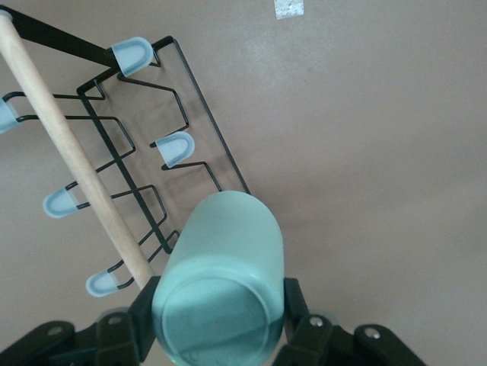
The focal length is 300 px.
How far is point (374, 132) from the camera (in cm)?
33.5
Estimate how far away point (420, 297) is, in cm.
37.7
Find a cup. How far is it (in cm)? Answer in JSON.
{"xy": [220, 275], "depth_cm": 11.4}
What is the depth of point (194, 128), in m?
0.35
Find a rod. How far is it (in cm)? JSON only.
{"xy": [71, 152], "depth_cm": 18.4}
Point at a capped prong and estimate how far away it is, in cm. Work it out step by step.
Location: (173, 147)
Edge pixels: (161, 155), (193, 138)
Size in the image = sqrt((193 - 161)^2 + (155 - 138)^2) = 36 px
Real size ≈ 2.5 cm
Distance from the camera = focal length * real size / size in the image = 300 * 2.5 / 36 = 20.8 cm
